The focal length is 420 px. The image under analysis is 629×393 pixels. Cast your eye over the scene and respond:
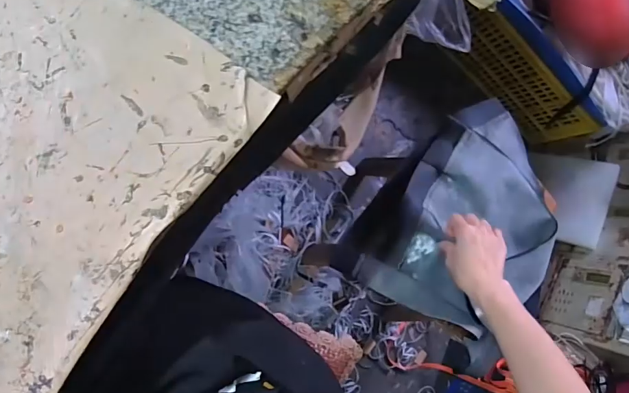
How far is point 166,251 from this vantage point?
1.124 ft

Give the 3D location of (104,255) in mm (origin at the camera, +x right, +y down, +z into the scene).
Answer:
(-134, 33, 243)

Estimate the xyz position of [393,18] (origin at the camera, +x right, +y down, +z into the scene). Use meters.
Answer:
(0.080, -0.185, 0.401)

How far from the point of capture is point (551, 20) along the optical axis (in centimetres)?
83.9

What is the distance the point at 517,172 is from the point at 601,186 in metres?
0.58

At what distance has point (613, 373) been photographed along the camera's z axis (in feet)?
2.19

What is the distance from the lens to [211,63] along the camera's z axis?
0.909 feet

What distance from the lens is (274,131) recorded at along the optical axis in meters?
0.35

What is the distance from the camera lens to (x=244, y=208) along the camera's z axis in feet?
2.88

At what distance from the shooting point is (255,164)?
1.221ft

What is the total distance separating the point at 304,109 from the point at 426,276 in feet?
1.08

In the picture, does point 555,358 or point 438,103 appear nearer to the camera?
point 555,358

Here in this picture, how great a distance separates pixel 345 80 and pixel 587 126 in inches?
36.07

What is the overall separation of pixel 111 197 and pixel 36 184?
0.06 metres

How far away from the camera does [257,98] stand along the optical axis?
0.28 m

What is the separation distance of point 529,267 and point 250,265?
57.0 centimetres

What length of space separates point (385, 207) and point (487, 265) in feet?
0.67

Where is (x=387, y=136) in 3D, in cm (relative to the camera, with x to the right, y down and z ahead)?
(18.8, -16.1, 109.4)

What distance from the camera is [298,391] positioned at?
334mm
